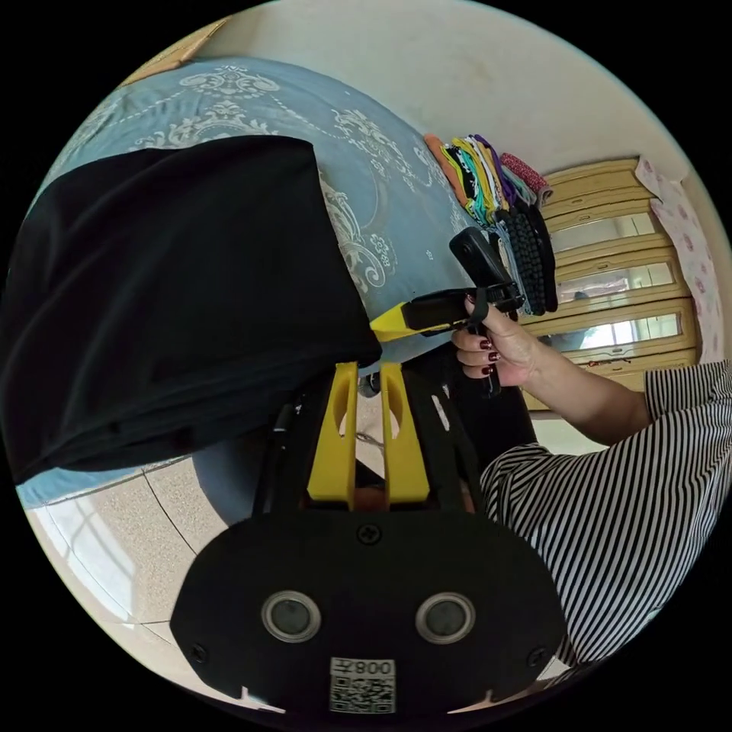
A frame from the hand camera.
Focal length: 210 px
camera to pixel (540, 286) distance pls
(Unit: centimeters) roughly 75.7 centimeters
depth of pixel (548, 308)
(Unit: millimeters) roughly 786 millimeters
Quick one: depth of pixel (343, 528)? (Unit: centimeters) roughly 4.8 centimeters
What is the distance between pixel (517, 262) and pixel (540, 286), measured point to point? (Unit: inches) roughly 6.2 inches
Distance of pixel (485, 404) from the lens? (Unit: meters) roughly 0.538 meters
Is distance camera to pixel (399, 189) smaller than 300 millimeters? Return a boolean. false
